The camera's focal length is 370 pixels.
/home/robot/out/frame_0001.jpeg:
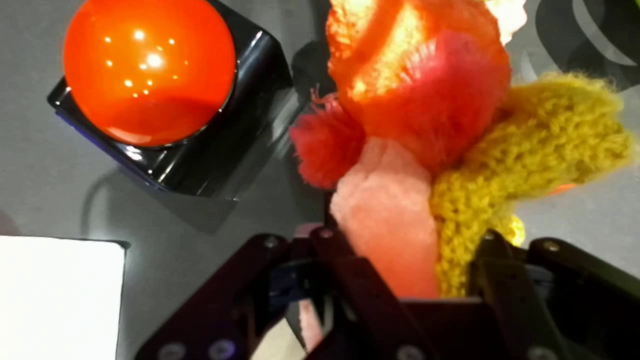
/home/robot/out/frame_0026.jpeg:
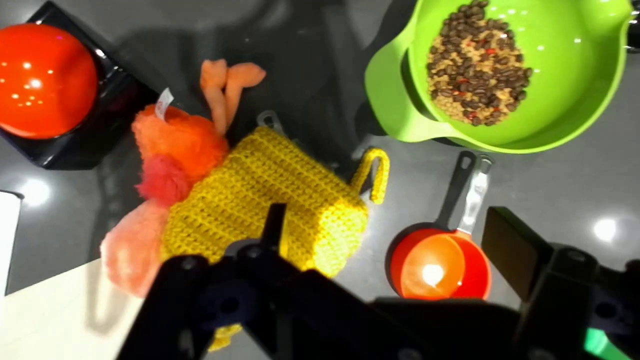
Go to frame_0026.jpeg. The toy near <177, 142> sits 32 cm from the camera.
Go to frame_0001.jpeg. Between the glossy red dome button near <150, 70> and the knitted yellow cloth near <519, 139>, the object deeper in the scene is the glossy red dome button.
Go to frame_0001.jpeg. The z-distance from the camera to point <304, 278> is 12 cm.
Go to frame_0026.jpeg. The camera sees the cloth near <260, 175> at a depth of 30 cm.
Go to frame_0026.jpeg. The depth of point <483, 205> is 41 cm.
